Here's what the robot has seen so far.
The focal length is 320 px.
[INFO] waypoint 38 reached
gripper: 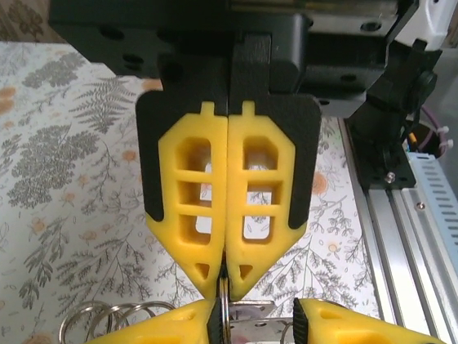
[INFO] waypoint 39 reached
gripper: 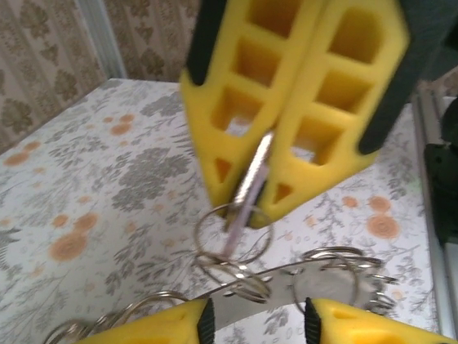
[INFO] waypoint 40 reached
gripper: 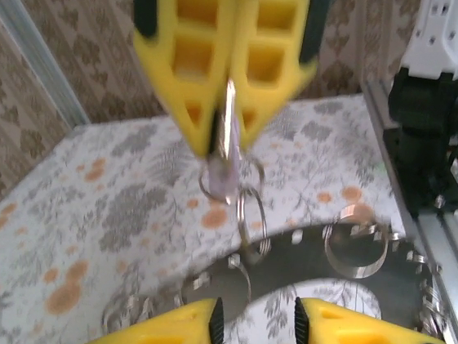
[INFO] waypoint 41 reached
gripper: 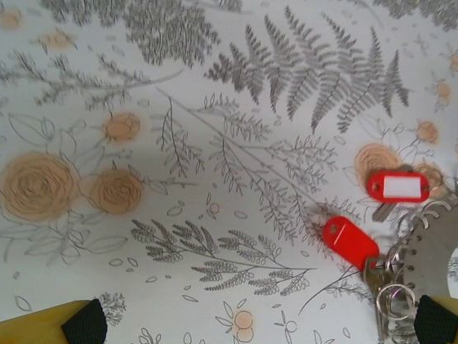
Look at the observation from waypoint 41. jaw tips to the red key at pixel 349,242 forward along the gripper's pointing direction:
9.8cm
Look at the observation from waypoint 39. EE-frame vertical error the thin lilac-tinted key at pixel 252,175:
4.3cm up
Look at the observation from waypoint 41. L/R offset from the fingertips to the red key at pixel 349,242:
5.8cm to the right
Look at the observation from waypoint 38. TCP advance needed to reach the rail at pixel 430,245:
22.6cm
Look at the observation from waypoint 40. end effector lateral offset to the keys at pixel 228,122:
0.9cm to the left
